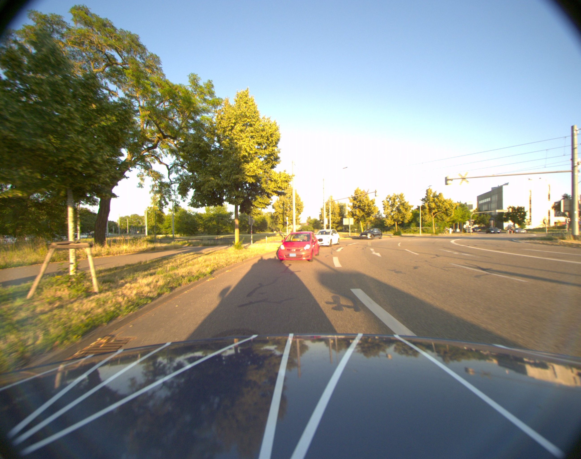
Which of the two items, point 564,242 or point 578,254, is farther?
point 564,242

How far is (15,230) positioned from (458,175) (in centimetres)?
4027

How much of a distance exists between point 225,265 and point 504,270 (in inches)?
422

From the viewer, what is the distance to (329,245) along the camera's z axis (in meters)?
17.6

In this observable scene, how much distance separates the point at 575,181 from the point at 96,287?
94.9 ft

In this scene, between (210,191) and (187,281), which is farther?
(210,191)

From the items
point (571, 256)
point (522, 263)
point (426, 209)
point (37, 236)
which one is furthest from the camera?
point (426, 209)

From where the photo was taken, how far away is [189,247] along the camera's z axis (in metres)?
19.4

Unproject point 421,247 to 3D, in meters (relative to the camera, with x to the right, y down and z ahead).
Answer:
(10.24, 1.22, 16.10)

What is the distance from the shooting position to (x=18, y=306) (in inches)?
172

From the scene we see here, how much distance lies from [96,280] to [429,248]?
61.5 feet

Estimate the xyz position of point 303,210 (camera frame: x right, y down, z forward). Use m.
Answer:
(2.20, -3.99, 37.60)

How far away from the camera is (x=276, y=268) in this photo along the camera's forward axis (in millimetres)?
8843

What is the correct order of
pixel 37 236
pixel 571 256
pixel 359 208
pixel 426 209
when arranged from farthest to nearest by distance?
pixel 426 209, pixel 359 208, pixel 37 236, pixel 571 256

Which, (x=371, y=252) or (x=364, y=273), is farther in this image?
(x=371, y=252)

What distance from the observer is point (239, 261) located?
1024 cm

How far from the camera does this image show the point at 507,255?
10780 mm

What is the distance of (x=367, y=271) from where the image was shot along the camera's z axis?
793cm

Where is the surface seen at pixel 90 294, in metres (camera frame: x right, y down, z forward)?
(-4.75, 1.48, 4.81)

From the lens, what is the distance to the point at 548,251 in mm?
11536

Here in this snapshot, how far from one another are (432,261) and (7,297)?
14451 mm

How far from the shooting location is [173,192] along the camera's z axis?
1687 cm

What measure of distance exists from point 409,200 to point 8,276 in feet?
156
